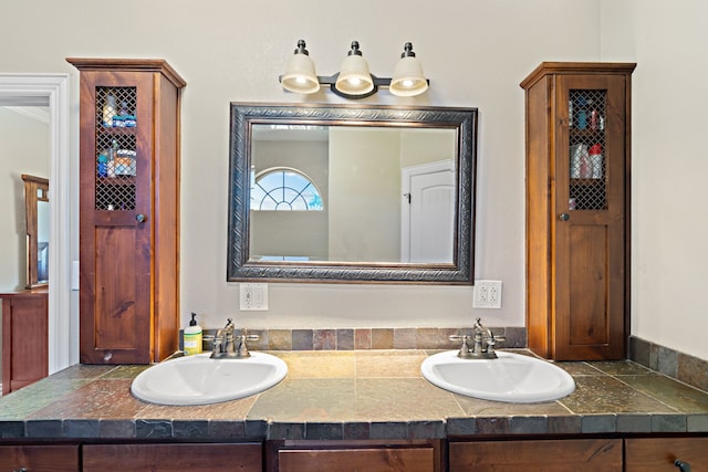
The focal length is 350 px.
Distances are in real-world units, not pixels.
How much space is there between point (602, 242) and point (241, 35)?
1.77 metres

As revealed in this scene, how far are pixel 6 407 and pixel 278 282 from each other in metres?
0.92

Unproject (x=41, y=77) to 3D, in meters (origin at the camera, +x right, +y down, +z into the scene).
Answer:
(-1.35, -0.69, 1.52)

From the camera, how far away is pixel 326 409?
3.36 feet

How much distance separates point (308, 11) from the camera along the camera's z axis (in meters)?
1.58

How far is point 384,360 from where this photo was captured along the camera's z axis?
1.43m

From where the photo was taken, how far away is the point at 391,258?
5.20 feet

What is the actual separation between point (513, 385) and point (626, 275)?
0.64 m

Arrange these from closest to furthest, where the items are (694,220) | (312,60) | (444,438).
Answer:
(444,438) < (694,220) < (312,60)

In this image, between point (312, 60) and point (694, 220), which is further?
point (312, 60)

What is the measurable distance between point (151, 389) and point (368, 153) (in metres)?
1.25

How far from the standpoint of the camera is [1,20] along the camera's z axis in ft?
4.99

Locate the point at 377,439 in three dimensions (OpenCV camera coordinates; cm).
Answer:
(7, 57, 98)

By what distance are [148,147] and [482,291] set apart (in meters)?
1.52

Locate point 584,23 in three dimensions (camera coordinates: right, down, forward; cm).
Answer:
(106, -97, 161)

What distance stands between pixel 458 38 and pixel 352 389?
5.07 ft

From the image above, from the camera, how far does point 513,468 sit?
1009mm

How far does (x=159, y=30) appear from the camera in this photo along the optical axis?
1.56 m

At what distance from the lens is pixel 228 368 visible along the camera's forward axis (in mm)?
1376

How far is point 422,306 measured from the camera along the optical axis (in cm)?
159

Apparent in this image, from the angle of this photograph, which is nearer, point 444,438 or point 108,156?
point 444,438

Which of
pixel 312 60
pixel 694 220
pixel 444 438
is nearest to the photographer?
pixel 444 438

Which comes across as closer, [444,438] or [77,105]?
[444,438]
